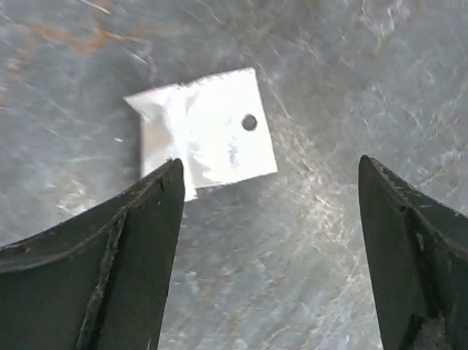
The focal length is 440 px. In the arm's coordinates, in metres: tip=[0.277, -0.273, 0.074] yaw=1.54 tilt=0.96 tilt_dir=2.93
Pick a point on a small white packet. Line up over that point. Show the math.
Small white packet: at (208, 123)
Spot straight below the gripper: (240, 163)
Gap right in the image ≈ -0.016 m
Gap up in the image ≈ 0.020 m
Image right, in the arm's axes = (cos(yaw), sin(yaw)) = (cos(1.54), sin(1.54)) = (0.031, 1.000)
Image up, in the arm's axes = (-sin(yaw), cos(yaw)) = (-1.000, 0.031)
Move = gap right × image right + gap up × image up = -0.016 × (0.031, 1.000) + 0.020 × (-1.000, 0.031) = (-0.020, -0.015) m
New position = tip + move = (0.277, -0.273) + (-0.020, -0.015) = (0.257, -0.288) m
Distance to move = √((-0.020)² + (-0.015)²) = 0.025 m
Lined up to begin with (within 0.02 m)? 0.025 ≥ 0.02, so no
